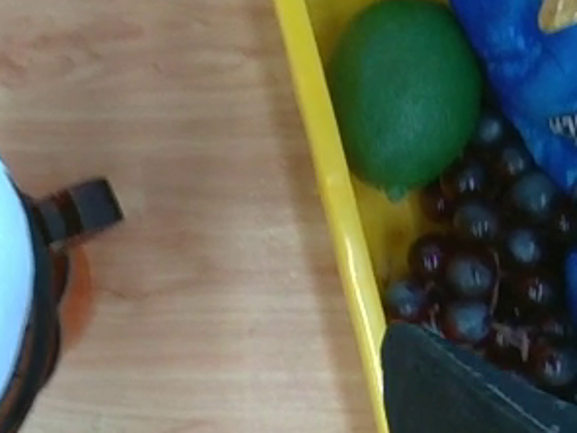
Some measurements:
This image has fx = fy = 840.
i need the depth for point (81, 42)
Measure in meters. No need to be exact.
0.40 meters
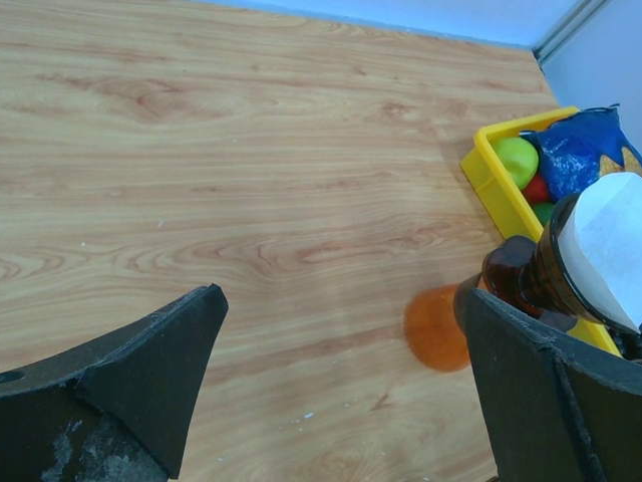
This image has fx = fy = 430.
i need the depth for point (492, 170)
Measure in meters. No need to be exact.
0.52 meters
